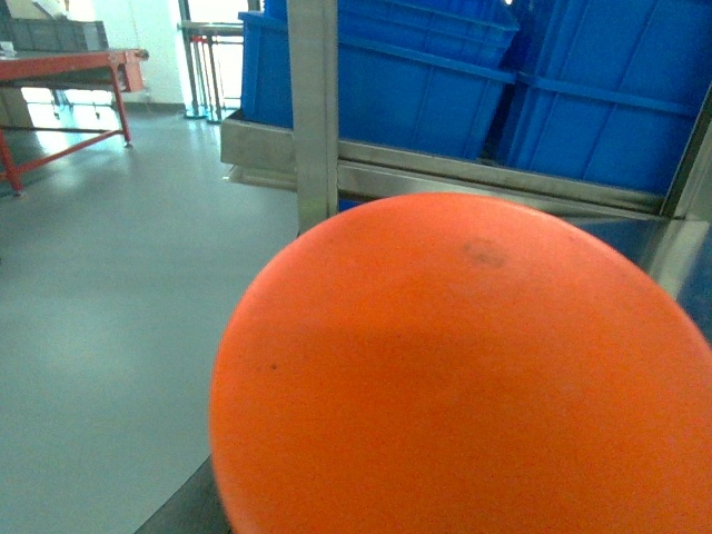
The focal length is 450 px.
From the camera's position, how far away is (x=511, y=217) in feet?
0.274

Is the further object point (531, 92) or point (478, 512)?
point (531, 92)

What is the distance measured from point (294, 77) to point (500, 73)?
0.355 m

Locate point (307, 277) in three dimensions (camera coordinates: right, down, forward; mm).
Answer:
(-9, 0, 76)

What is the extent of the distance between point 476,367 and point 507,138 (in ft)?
2.744

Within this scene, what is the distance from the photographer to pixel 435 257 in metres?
0.076

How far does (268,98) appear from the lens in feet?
2.535

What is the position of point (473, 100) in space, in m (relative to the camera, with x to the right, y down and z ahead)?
(0.195, -0.310, 0.786)

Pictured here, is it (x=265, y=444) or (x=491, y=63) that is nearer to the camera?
(x=265, y=444)

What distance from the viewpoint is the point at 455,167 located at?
75.7 cm

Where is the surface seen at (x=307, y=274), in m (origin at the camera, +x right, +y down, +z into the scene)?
(-0.009, 0.000, 0.076)

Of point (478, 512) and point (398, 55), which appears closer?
point (478, 512)

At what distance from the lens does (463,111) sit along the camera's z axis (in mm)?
796

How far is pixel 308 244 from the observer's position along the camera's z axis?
0.263 ft

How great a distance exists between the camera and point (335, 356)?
0.068 metres

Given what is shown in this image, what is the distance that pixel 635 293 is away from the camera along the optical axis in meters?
0.073

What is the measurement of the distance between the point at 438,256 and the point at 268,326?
3.0 cm

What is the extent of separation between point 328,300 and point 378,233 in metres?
0.016

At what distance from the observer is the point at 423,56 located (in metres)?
0.748

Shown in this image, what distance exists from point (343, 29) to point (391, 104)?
0.143 metres
